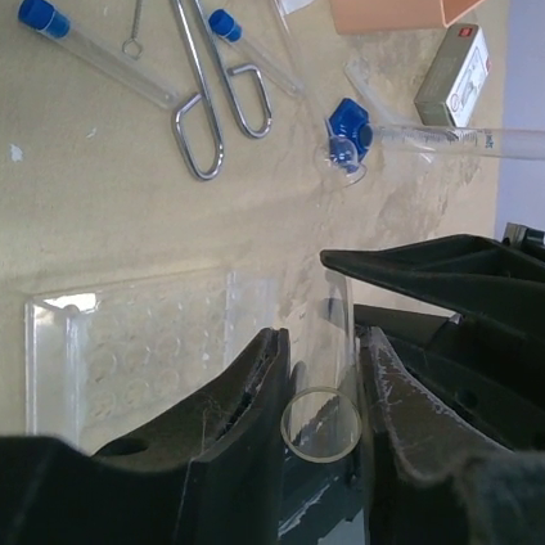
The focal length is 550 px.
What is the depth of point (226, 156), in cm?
34.3
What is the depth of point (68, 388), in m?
0.28
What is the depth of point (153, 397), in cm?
32.0
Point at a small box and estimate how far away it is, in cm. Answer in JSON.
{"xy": [446, 99], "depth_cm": 51.8}
